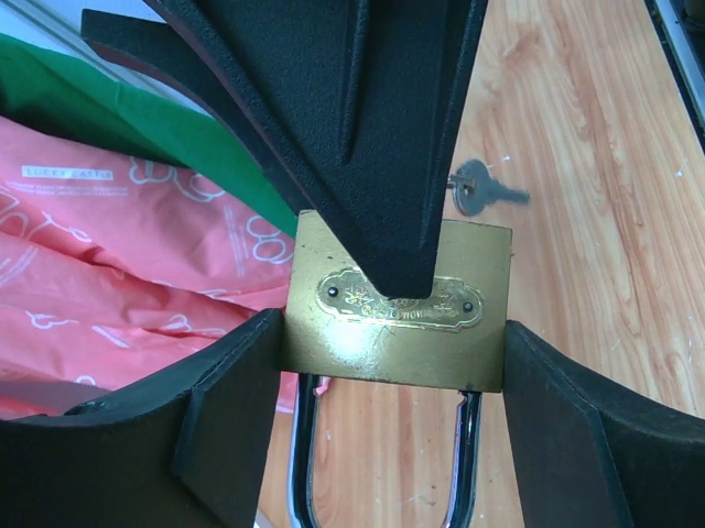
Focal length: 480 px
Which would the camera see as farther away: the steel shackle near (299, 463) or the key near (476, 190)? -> the key
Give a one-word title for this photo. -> Security
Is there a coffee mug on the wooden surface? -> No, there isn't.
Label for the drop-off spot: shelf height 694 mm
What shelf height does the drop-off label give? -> The label gives a shelf height of 694 mm.
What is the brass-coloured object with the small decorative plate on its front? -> A padlock.
